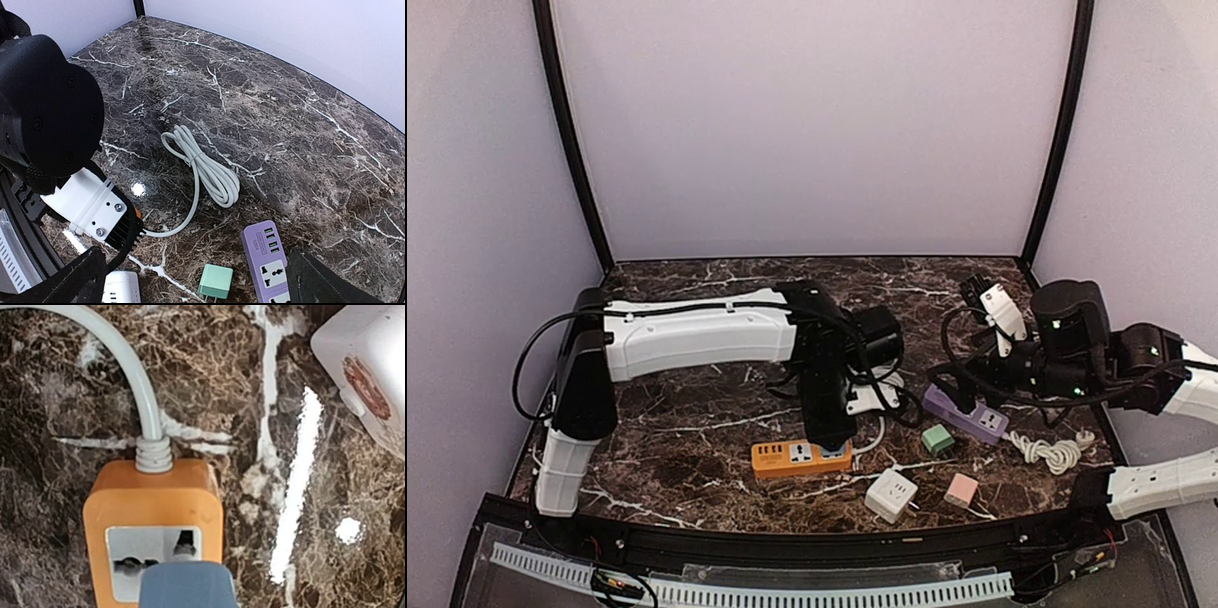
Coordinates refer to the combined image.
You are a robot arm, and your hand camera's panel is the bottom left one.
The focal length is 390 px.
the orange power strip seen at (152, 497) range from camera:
0.127 m
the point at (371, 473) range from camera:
0.161 m
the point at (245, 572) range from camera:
0.174 m
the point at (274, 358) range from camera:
0.145 m
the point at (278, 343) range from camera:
0.143 m
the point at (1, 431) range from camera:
0.148 m
